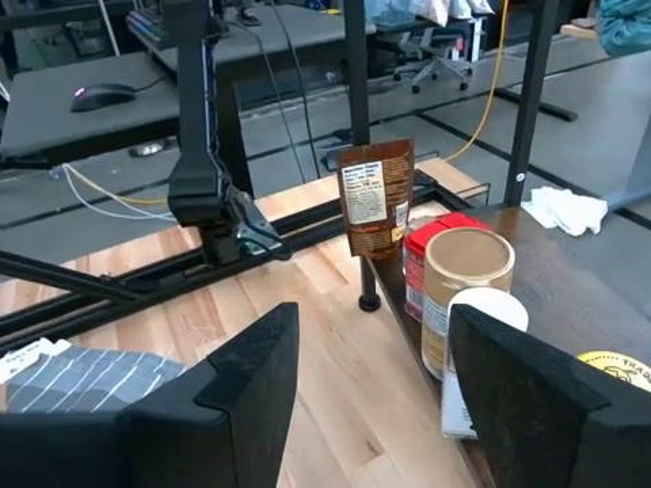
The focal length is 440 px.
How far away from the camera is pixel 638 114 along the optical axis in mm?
2788

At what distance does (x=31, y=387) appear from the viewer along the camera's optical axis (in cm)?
48.5

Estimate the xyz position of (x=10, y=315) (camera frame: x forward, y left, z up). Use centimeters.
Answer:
(60.3, 42.9, -9.7)

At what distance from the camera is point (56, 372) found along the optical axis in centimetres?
50.2

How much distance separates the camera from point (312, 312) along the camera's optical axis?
1.882 ft

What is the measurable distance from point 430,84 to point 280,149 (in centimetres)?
152.6

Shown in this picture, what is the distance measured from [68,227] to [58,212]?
21.3cm

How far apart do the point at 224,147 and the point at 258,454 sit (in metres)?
0.946

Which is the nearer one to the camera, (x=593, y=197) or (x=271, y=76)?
(x=271, y=76)

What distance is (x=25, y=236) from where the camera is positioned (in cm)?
224.8

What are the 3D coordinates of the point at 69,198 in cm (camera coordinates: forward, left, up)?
(253.1, 146.0, 26.0)

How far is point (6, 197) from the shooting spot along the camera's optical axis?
2.616 m

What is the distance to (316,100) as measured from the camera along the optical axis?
355.4 centimetres

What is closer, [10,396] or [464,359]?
[464,359]

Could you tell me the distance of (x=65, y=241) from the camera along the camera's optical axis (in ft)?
7.117

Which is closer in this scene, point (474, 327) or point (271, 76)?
point (474, 327)

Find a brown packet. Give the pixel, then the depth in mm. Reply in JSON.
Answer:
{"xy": [377, 199], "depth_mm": 432}

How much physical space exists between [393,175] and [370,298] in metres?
0.197
